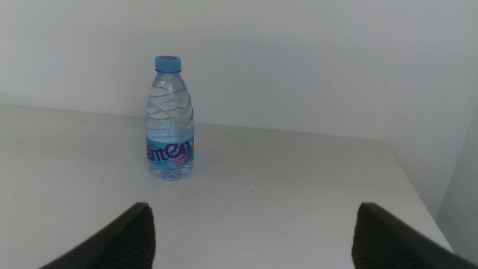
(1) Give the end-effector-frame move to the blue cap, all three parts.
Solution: 0.098 m left; 0.007 m up; 0.334 m forward
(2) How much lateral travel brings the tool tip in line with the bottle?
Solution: 0.099 m left
